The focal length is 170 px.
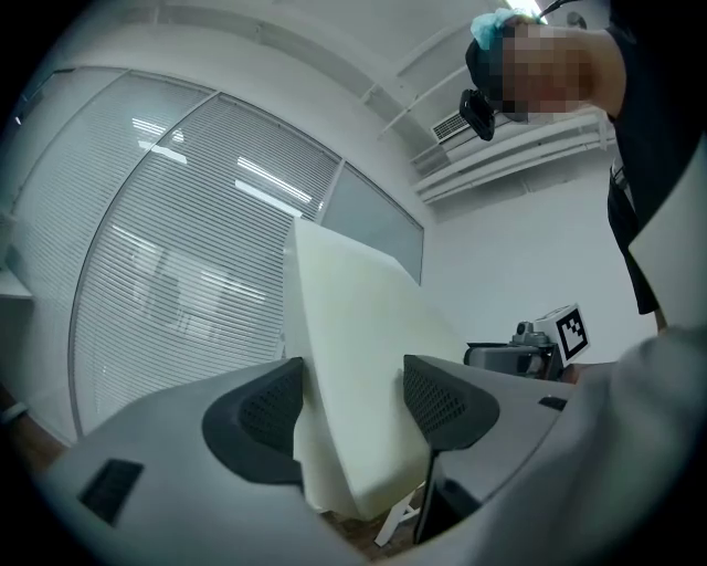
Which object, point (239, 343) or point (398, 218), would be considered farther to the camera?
point (398, 218)

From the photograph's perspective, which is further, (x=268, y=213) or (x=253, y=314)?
(x=268, y=213)

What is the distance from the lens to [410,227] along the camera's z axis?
1665mm

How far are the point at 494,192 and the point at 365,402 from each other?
89.02 inches

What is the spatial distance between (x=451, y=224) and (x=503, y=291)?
98.2cm

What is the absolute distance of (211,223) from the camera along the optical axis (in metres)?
0.64

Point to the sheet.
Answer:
(355, 332)

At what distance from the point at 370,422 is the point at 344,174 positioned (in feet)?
4.77

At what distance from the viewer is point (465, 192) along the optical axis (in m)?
1.71

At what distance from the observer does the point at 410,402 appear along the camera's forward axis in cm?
7.9

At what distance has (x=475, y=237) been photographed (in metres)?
1.43

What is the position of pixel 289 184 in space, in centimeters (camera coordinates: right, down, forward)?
(-39.6, -58.9, 91.8)

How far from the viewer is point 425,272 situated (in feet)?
5.55

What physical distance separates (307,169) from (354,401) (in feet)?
4.18

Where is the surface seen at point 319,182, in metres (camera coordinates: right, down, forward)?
(-0.236, -0.664, 1.051)

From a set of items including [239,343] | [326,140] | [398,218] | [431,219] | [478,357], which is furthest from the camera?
[431,219]

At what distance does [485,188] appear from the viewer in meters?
1.51

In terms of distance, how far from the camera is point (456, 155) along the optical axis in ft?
4.29
